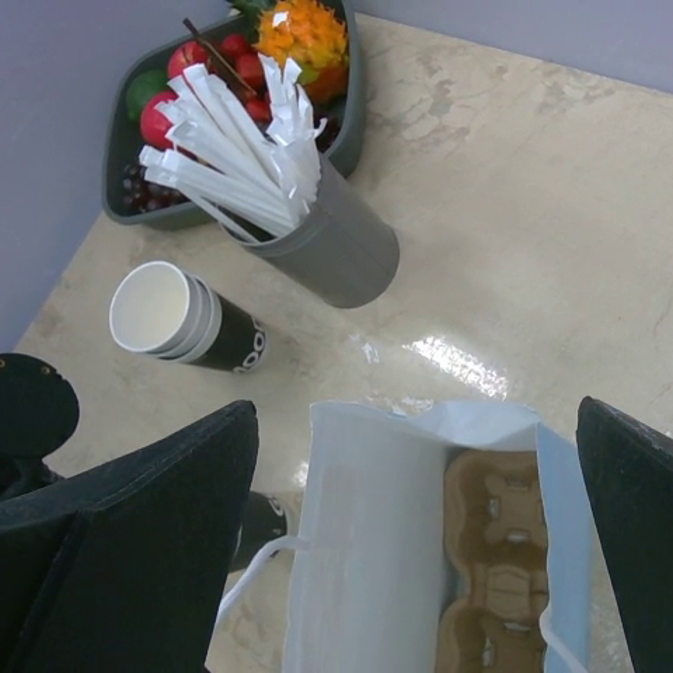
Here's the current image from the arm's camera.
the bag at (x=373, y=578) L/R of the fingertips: Left.
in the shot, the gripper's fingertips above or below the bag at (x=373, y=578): Above.
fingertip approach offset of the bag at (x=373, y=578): 1.8 cm.
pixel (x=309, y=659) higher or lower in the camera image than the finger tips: Lower.
